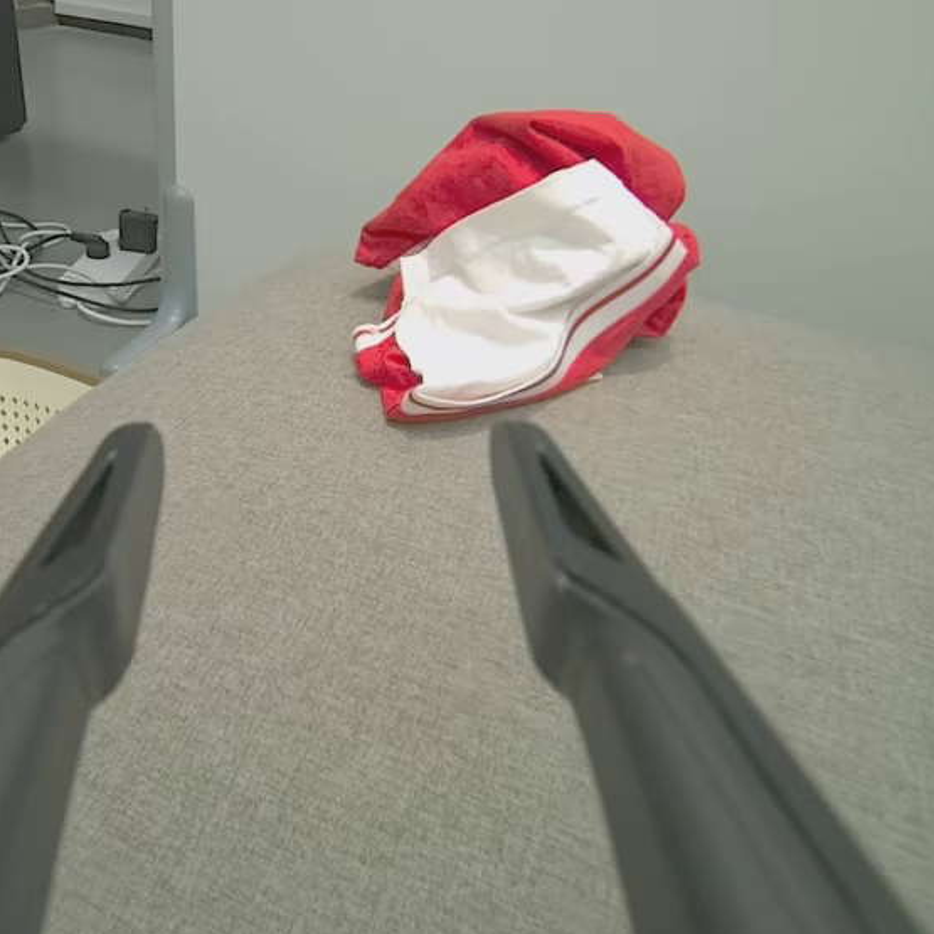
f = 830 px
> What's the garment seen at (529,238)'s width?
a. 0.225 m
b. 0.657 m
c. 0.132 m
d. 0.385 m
c. 0.132 m
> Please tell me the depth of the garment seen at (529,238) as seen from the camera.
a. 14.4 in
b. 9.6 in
a. 14.4 in
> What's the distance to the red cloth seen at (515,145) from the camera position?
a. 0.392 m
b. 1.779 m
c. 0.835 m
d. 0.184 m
a. 0.392 m
